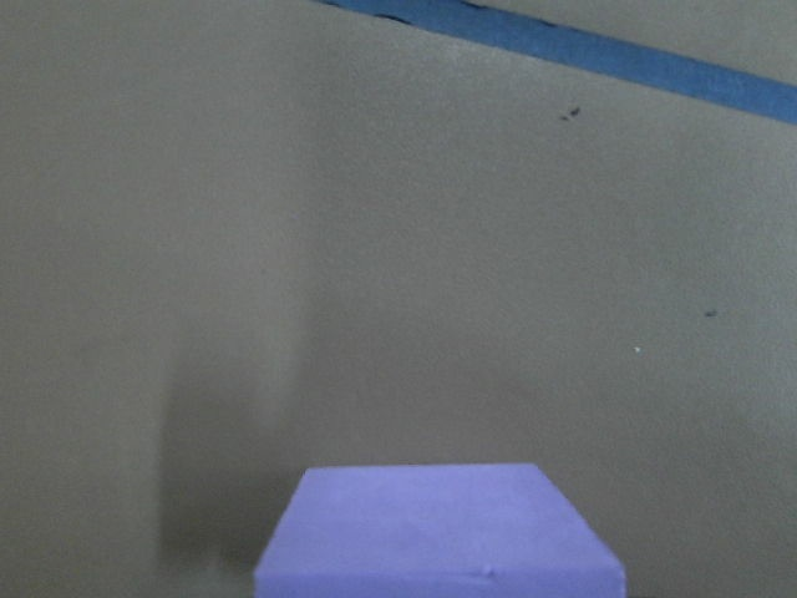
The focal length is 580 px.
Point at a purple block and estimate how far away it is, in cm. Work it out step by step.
Location: (405, 530)
Edges: (275, 531), (592, 531)
Apparent size = 592 - 275 = 317 px
True size: about 6.0 cm
Depth = focal length * true size / apparent size = 580 * 6.0 / 317 = 11.0 cm
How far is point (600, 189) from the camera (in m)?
0.155
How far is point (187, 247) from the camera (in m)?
0.154
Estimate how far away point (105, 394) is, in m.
0.153
